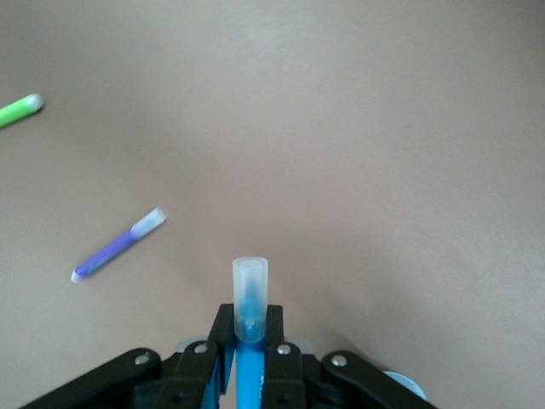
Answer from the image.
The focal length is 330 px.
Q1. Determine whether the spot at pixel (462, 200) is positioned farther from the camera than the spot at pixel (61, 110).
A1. nope

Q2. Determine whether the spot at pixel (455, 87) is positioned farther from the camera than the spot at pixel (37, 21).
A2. nope

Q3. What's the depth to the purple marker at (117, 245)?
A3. 35.7 centimetres

